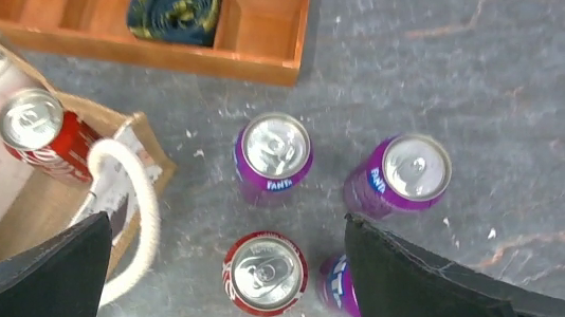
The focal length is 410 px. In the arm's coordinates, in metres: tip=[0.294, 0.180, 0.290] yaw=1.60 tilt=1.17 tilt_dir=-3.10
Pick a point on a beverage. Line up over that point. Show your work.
Beverage: pixel (263, 266)
Where the gripper would land: (234, 264)
Gap right in the image ~ 0.021 m
Gap up in the image ~ -0.002 m
Image right, in the arm's axes = (cos(yaw), sin(yaw)) = (cos(1.60), sin(1.60)) = (-0.029, 1.000)
Image up, in the arm's axes = (-sin(yaw), cos(yaw)) = (-1.000, -0.029)
Move = gap right * image right + gap up * image up = 0.021 * (-0.029, 1.000) + (-0.002) * (-1.000, -0.029) = (0.001, 0.021) m
Goal = tip + move = (0.294, 0.180) + (0.001, 0.021) = (0.295, 0.201) m
Distance to move = sqrt(0.001**2 + 0.021**2) = 0.021 m
Lined up to begin with (within 0.02 m)? 0.021 >= 0.02, so no
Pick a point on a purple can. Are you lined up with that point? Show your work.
Purple can: pixel (404, 176)
Where the gripper would land: (234, 264)
Gap right in the image ~ 0.133 m
Gap up in the image ~ 0.066 m
Image right, in the arm's axes = (cos(yaw), sin(yaw)) = (cos(1.60), sin(1.60)) = (-0.029, 1.000)
Image up, in the arm's axes = (-sin(yaw), cos(yaw)) = (-1.000, -0.029)
Move = gap right * image right + gap up * image up = 0.133 * (-0.029, 1.000) + 0.066 * (-1.000, -0.029) = (-0.070, 0.131) m
Goal = tip + move = (0.294, 0.180) + (-0.070, 0.131) = (0.224, 0.311) m
Distance to move = sqrt((-0.070)**2 + 0.131**2) = 0.149 m
Lined up (within 0.02 m)? 0.149 >= 0.02, so no
